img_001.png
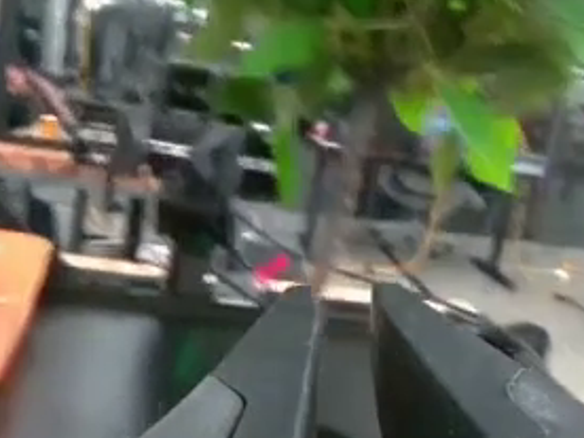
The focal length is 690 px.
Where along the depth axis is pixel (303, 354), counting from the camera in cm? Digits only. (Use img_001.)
8.0

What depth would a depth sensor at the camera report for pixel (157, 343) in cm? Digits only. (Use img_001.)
66.3

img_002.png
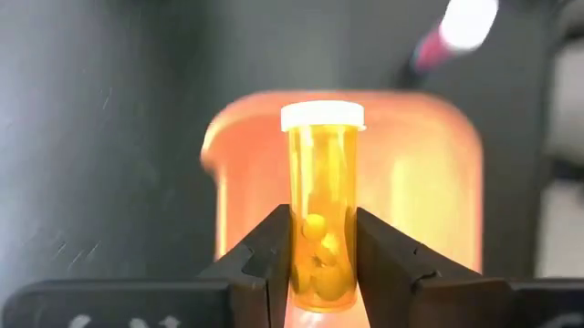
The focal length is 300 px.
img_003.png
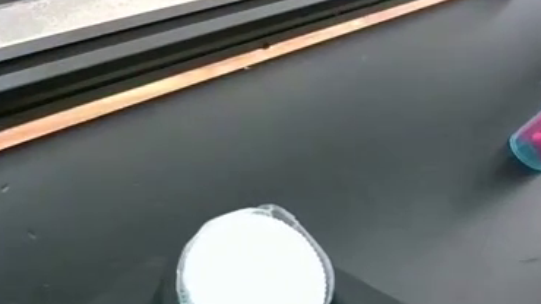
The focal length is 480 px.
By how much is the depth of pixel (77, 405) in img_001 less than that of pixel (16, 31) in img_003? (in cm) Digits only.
71.0

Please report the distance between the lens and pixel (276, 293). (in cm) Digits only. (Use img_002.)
6.8

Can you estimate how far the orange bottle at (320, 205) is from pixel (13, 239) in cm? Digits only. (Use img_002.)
27.0

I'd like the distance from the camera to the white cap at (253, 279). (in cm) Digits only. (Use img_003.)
7.9

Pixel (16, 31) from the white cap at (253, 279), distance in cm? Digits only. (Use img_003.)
138.2

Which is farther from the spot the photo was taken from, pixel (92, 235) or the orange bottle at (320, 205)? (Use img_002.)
pixel (92, 235)

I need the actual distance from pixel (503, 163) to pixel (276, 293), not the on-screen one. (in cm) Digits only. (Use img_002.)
25.4

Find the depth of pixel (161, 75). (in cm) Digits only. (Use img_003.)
20.6

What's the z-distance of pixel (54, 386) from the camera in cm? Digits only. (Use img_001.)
54.3

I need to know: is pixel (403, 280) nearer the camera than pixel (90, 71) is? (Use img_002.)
Yes.

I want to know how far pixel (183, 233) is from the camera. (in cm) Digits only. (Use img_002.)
23.4

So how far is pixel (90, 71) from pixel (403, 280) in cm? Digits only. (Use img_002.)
27.5

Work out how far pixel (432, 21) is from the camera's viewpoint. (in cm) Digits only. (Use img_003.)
32.2

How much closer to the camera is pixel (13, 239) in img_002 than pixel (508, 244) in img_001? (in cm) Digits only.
459.8

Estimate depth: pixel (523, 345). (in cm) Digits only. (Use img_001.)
80.4

